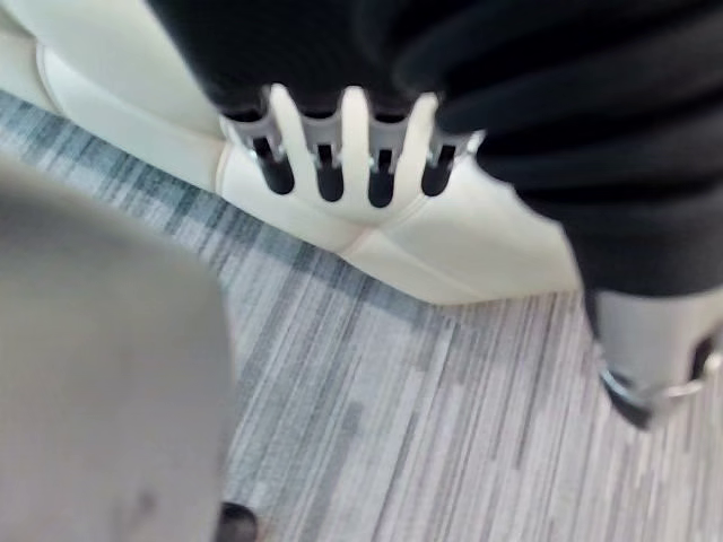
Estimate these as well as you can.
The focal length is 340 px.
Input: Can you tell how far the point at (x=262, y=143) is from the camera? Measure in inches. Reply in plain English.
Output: 6.0 inches or so.
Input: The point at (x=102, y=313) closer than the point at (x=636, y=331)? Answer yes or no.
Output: No.
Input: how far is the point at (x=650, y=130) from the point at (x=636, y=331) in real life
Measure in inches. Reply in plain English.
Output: I get 3.1 inches.
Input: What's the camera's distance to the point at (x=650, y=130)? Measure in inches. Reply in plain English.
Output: About 2.6 inches from the camera.
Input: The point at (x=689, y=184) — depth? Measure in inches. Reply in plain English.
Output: 2.9 inches from the camera.
